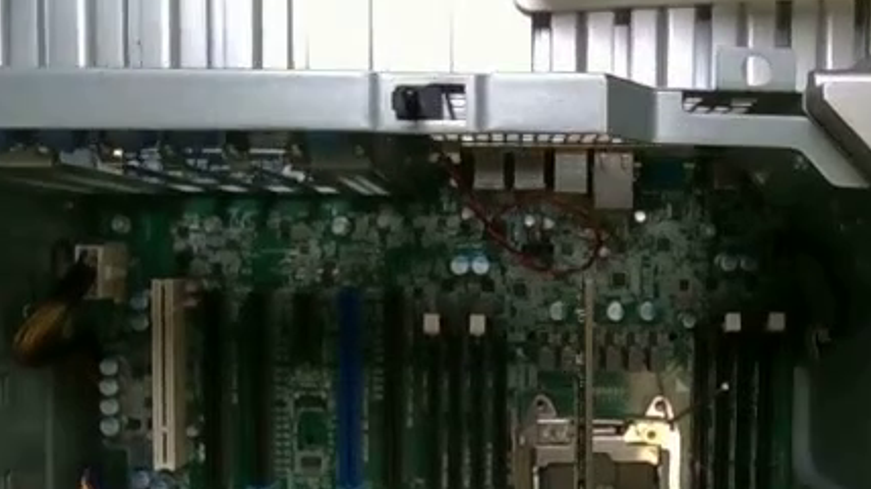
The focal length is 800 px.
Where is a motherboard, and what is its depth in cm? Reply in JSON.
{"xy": [365, 390], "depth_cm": 37.5}
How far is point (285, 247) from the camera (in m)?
0.37
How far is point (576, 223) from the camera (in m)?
0.38
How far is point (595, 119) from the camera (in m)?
0.22
